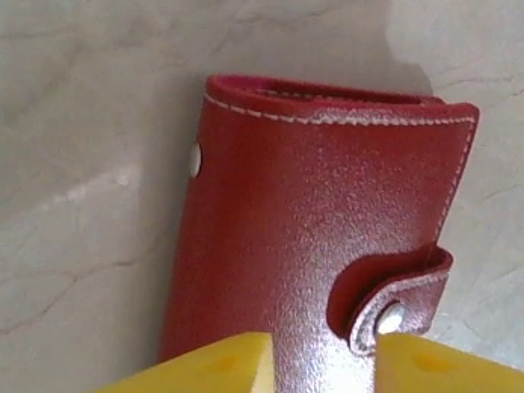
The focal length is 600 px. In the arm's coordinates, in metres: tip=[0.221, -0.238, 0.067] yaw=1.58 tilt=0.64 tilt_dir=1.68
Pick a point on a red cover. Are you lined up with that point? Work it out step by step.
Red cover: pixel (322, 188)
Where the gripper would land if lowered vertically: (225, 266)
Error right in the picture ≈ 0.021 m
Error up in the picture ≈ 0.013 m
Picture right, in the arm's axes = (cos(yaw), sin(yaw)) = (cos(1.58), sin(1.58)) = (-0.009, 1.000)
Picture up, in the arm's axes = (-sin(yaw), cos(yaw)) = (-1.000, -0.009)
Move = error right · picture right + error up · picture up = 0.021 · (-0.009, 1.000) + 0.013 · (-1.000, -0.009) = (-0.013, 0.021) m
Goal = tip + move = (0.221, -0.238) + (-0.013, 0.021) = (0.208, -0.217) m
Length of the move = √((-0.013)² + 0.021²) = 0.025 m
Lined up (within 0.02 m)? 0.025 ≥ 0.02, so no
